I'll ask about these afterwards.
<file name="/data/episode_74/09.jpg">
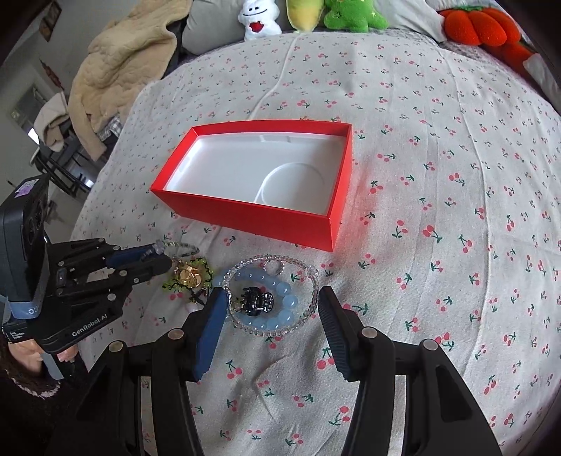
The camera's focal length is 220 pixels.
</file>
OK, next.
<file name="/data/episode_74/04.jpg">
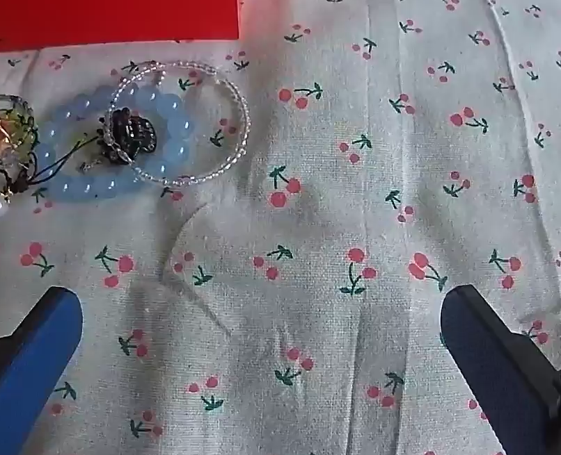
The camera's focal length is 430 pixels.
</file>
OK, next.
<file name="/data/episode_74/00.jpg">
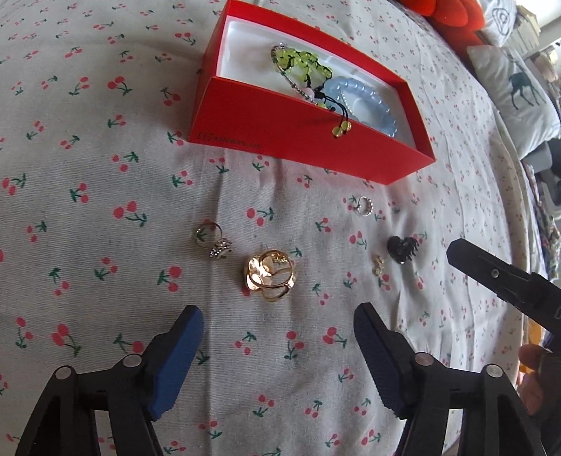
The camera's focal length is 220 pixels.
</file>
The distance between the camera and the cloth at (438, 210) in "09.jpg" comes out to fifteen centimetres.
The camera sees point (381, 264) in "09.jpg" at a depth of fifteen centimetres.
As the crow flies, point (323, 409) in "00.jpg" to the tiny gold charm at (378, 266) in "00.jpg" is eleven centimetres.
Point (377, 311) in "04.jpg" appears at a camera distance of fifteen centimetres.
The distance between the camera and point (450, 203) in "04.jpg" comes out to seventeen centimetres.
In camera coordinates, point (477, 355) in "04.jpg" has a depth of nine centimetres.
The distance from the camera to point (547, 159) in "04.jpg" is eighteen centimetres.
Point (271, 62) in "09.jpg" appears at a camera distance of thirty-one centimetres.
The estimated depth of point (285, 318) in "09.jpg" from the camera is sixteen centimetres.
